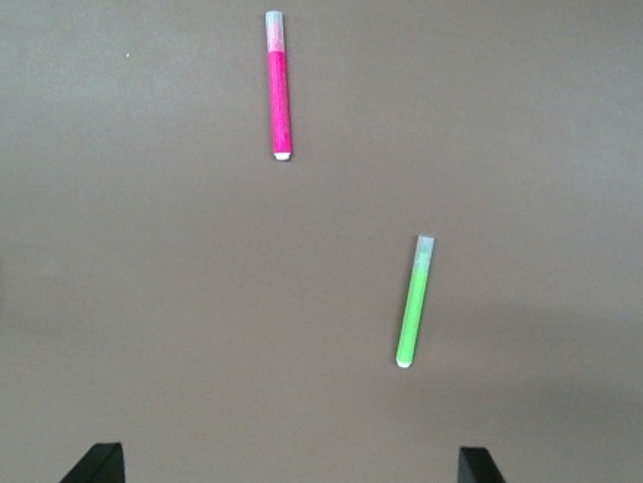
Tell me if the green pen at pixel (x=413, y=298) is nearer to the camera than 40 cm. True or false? false
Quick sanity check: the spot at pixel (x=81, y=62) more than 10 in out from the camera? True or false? true
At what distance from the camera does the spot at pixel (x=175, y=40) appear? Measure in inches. 21.1 in
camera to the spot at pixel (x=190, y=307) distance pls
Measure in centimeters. 57.1 cm
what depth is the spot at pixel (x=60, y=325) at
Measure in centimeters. 57.7 cm
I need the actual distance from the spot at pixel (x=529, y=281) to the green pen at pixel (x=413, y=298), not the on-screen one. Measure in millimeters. 117 mm
